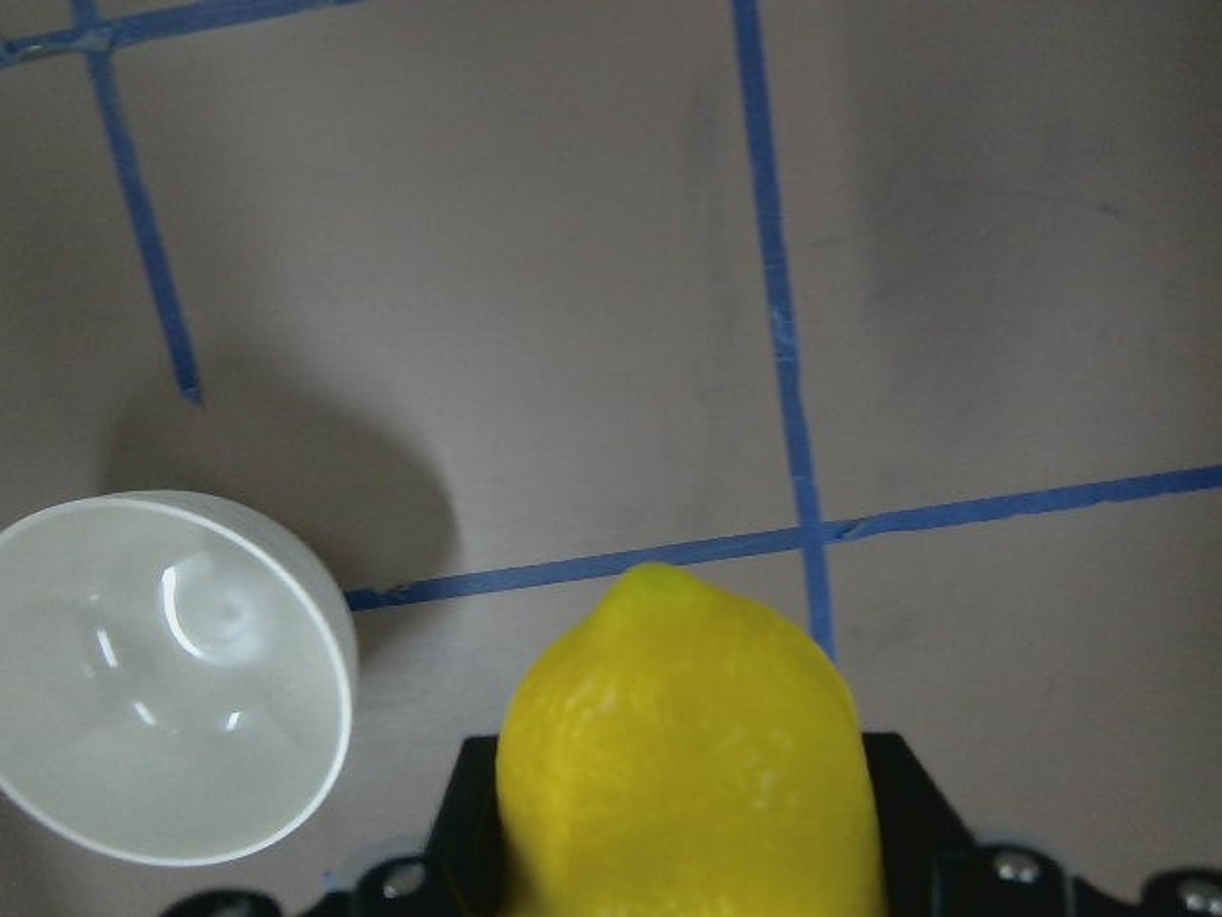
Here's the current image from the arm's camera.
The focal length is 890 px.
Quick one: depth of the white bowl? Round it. About 39cm
